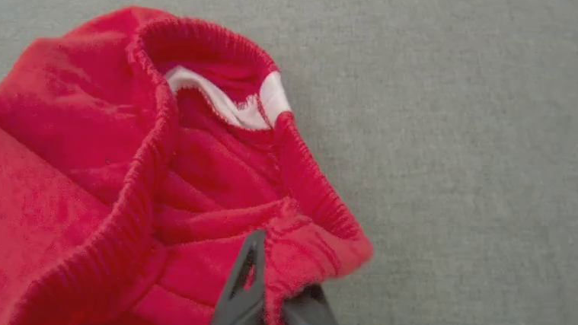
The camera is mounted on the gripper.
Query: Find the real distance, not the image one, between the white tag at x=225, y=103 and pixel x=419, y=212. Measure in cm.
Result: Around 9.1 centimeters.
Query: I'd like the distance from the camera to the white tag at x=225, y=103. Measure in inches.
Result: It's 6.2 inches away.
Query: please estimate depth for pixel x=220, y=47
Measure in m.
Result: Maybe 0.162 meters.
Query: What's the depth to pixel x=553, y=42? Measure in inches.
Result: I'd say 7.9 inches.
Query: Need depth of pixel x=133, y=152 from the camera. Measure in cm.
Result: It's 14.6 centimeters away.
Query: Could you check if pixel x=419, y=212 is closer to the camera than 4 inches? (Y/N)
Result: N
